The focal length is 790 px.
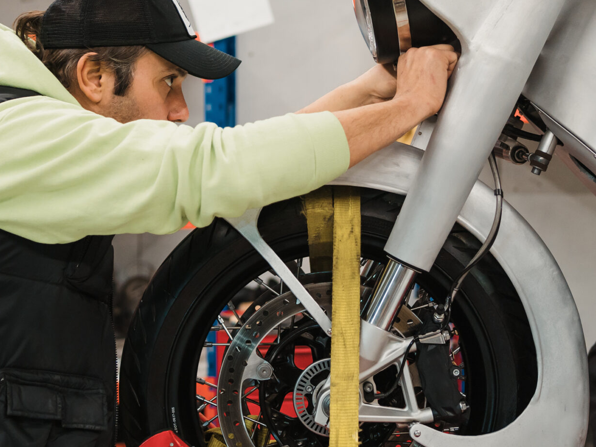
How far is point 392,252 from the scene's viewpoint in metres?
1.04

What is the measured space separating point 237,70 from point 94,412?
2.07m

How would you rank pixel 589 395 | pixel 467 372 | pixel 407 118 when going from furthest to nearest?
1. pixel 589 395
2. pixel 467 372
3. pixel 407 118

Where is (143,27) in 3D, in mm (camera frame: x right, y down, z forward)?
(-221, -280, 1115)

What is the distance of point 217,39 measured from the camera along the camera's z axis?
2379mm

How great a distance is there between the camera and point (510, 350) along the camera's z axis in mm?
1161

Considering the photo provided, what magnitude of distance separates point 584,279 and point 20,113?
103 inches

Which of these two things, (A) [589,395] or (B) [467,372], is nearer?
(B) [467,372]

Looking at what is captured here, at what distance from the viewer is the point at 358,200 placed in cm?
110

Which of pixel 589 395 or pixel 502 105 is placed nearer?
pixel 502 105

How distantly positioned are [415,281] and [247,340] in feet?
0.83

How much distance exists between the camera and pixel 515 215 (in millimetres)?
1169

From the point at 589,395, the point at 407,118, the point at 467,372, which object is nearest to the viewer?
the point at 407,118

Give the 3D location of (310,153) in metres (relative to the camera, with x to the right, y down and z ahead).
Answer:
(0.01, -0.08, 0.95)

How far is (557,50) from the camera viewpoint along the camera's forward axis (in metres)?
1.12

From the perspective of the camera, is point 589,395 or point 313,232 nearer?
point 313,232

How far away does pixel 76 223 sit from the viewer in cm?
98

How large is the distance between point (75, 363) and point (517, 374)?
62cm

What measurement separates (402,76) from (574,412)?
0.53 metres

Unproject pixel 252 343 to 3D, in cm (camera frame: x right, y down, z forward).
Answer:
(-7, 17, 114)

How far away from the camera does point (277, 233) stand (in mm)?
1118

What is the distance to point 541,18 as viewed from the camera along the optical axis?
104 cm

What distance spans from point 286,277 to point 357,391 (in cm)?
18
